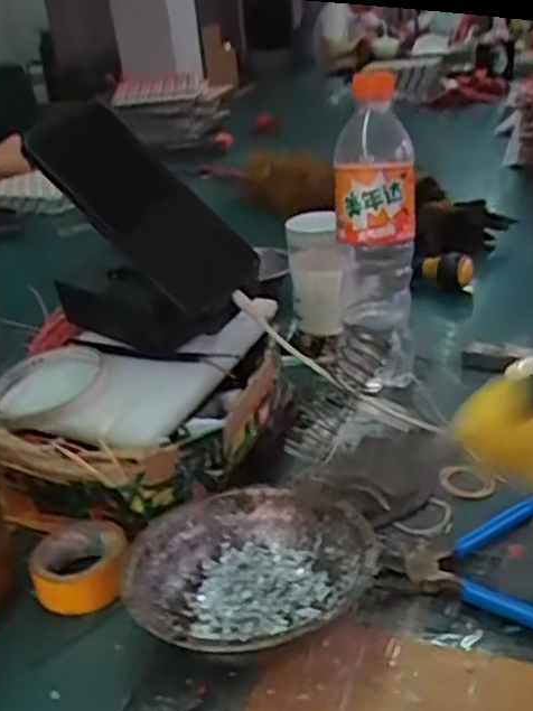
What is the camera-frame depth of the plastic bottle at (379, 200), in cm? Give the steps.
Edges: (374, 70), (374, 329)
Real span across the line of sight ≈ 20.0 cm
Apparent span = 329 - 70 = 259 px
Focal length ≈ 760 px
Distance from the camera = focal length * real span / apparent span = 760 * 20.0 / 259 = 58.7 cm
